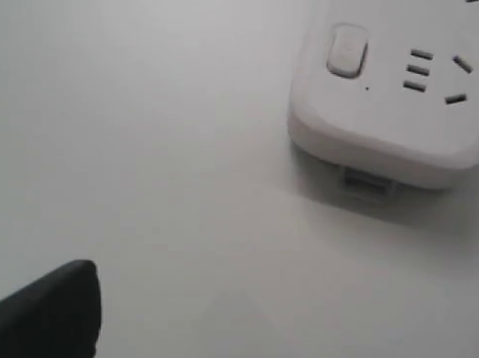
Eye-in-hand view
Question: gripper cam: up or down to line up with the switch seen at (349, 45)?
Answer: up

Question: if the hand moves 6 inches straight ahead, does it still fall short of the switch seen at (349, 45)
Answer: nope

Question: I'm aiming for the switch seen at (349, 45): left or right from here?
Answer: right

